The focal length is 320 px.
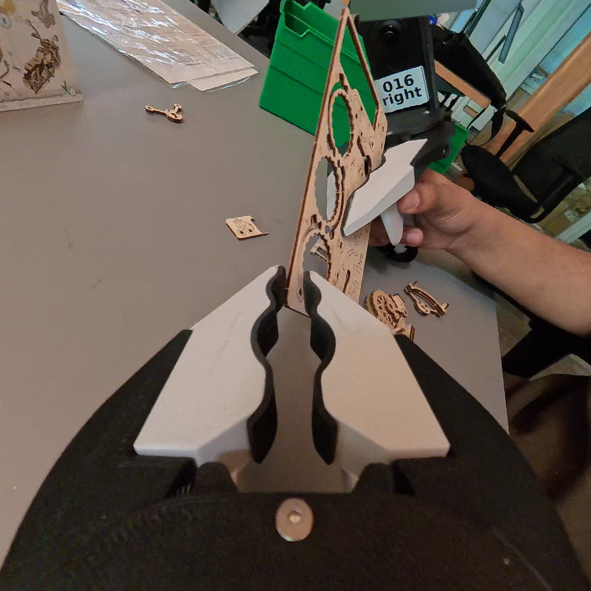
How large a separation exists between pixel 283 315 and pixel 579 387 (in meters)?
0.35

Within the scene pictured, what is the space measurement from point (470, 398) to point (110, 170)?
0.882 feet

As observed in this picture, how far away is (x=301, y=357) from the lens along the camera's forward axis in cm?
21.1

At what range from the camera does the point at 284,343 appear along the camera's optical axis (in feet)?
0.69

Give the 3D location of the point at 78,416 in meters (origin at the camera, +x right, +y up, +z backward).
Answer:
(-0.094, -0.053, -0.140)

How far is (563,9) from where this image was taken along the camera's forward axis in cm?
444.9

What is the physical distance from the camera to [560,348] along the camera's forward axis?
41.2 centimetres

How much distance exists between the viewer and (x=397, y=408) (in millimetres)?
72

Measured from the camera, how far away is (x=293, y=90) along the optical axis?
0.41 metres

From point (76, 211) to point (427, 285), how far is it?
0.31m

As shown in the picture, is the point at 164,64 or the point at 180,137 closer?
the point at 180,137

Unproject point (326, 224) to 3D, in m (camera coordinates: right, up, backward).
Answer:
(0.018, 0.039, -0.176)

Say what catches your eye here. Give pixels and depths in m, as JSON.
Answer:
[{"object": "laser-cut wooden sheet", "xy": [341, 184], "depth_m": 0.189}, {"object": "grey table", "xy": [63, 230], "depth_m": 0.193}, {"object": "green bin", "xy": [307, 69], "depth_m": 0.392}]

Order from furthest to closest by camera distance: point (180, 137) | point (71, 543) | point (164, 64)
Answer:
point (164, 64) > point (180, 137) > point (71, 543)

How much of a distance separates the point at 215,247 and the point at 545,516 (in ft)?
0.73

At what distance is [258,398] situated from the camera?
0.07 m

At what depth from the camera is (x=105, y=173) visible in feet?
0.78
